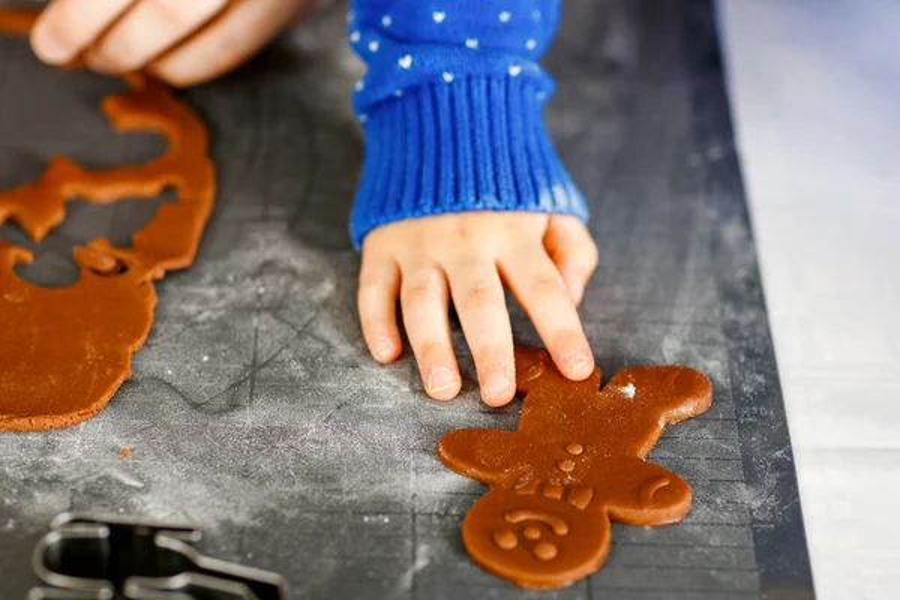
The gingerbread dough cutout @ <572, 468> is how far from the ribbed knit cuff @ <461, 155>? 4.7 in
